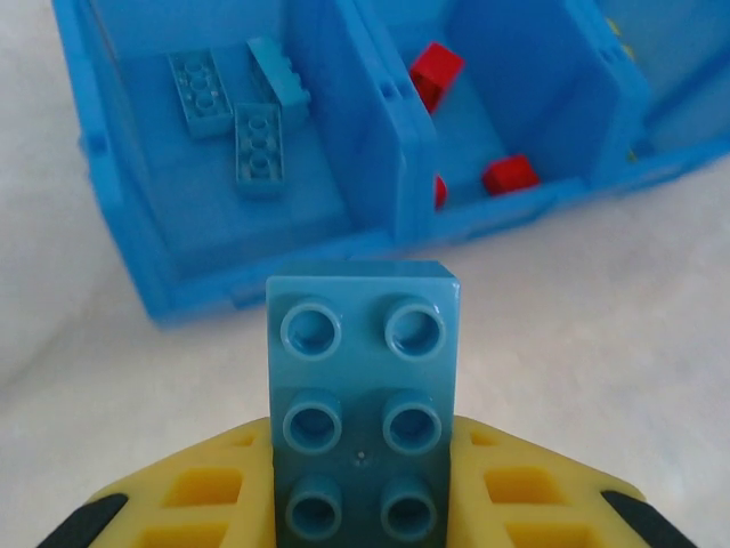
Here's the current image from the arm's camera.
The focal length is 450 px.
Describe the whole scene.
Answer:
A yellow gripper holds a teal-blue toy brick with round studs above a pale surface. Behind it are blue bins, one holding similar blue bricks and another holding red pieces. A further bin at the right edge is only partly in view, with small bits of yellow showing.
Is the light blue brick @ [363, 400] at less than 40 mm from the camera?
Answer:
no
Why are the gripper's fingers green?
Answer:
The gripper's fingers are actually yellow, with black parts at the outer edges.
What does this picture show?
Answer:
It shows a gripper holding a toy building brick in front of blue bins that contain pieces sorted by colour.
